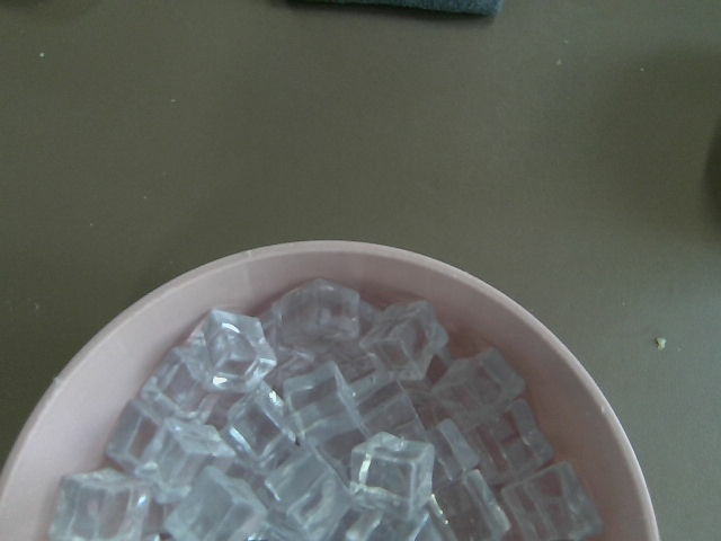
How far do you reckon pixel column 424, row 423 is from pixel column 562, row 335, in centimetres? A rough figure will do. 10 cm
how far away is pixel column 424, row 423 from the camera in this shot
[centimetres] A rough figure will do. 20 cm
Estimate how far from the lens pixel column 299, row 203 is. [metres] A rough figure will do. 0.27 m
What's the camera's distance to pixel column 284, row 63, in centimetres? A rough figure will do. 28 cm
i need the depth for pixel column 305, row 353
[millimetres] 204 mm
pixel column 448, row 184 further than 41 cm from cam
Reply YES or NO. NO
